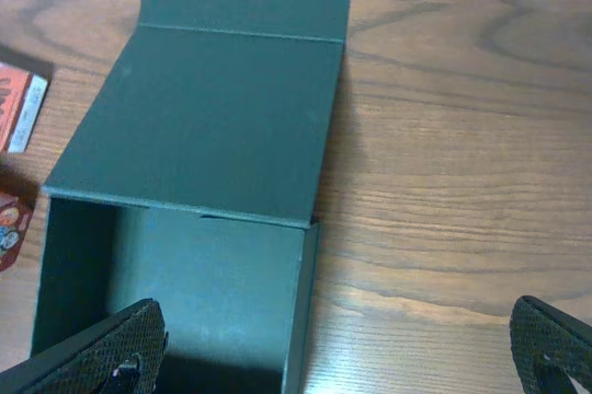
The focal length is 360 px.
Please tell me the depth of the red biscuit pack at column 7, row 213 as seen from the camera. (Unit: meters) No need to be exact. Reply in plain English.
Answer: The red biscuit pack at column 7, row 213 sits about 0.32m away.
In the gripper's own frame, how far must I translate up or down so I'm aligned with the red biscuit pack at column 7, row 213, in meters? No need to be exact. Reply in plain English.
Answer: It's 0.08m down.
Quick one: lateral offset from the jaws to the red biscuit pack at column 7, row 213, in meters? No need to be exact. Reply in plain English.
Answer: Maybe 0.30m left.
